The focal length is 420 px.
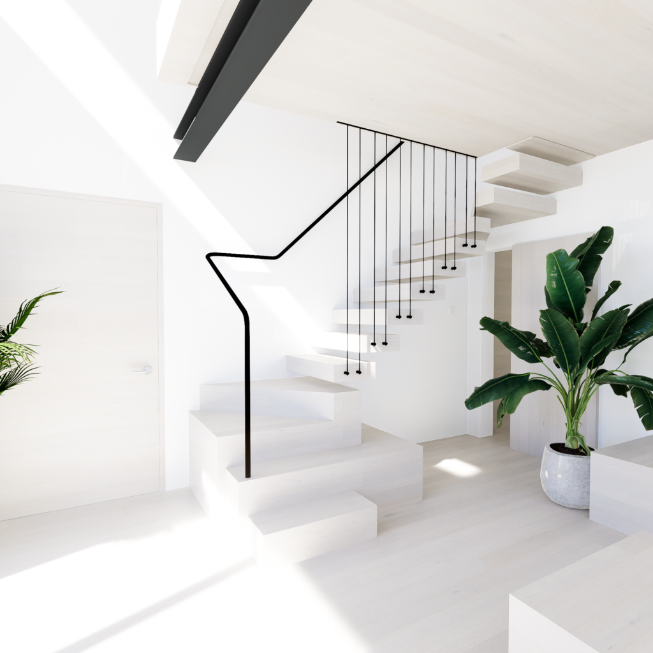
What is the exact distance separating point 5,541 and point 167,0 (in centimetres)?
300

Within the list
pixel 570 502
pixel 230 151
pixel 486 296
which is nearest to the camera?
pixel 570 502

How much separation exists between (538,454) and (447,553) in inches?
79.6

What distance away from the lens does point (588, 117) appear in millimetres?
2758

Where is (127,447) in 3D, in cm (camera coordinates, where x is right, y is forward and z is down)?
(-141, 297, 85)

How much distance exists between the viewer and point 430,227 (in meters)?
4.03

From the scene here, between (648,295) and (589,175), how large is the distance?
1101mm

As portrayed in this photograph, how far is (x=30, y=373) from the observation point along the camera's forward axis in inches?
106

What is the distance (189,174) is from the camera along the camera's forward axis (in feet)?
10.3

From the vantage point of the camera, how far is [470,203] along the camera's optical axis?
4391 millimetres

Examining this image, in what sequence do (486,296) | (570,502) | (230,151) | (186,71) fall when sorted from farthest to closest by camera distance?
(486,296)
(230,151)
(570,502)
(186,71)

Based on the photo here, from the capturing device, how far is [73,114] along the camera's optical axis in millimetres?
2766

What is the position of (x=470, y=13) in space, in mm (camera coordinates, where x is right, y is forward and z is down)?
(624, 1826, -1358)

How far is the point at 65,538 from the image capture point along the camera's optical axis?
2.40 m

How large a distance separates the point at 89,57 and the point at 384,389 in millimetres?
3387

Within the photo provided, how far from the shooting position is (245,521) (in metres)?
2.26

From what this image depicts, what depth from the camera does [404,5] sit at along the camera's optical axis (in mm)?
1786

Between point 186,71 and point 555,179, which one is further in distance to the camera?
point 555,179

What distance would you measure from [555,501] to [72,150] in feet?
13.0

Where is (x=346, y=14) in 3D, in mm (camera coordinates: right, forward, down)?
(88, 1848, -1371)

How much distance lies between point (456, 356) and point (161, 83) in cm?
358

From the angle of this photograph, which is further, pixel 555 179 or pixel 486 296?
pixel 486 296

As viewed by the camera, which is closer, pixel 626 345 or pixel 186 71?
pixel 186 71
